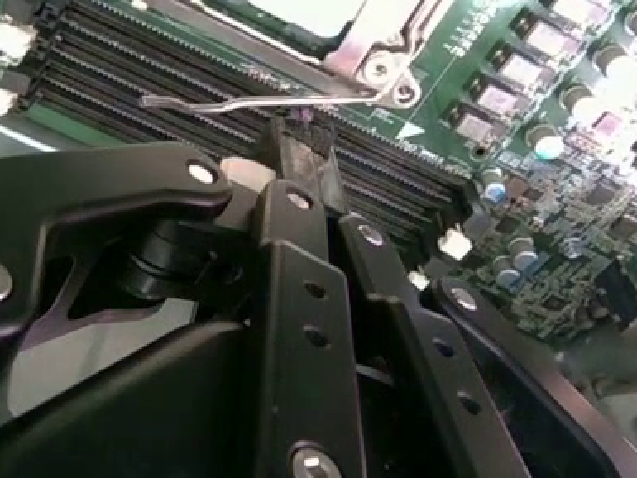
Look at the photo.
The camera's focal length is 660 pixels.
Prompt: How distant is the spot at pixel 556,422 from the spot at pixel 239,32 in centimeters? Just the number.
Response: 12.7

Prompt: Estimate, in the real 3D scene, the distance from the spot at pixel 356,204 to the spot at pixel 323,366. (Unit: centimeters) Just the number.
Response: 14.0

Prompt: I want to know how far the spot at pixel 5,109 is from the camera. (Unit: centimeters) Just the number.
Response: 17.5

Prompt: how far away is the spot at pixel 556,422 from the camera in this shot
(Unit: centimeters) Just the number.
Response: 10.3

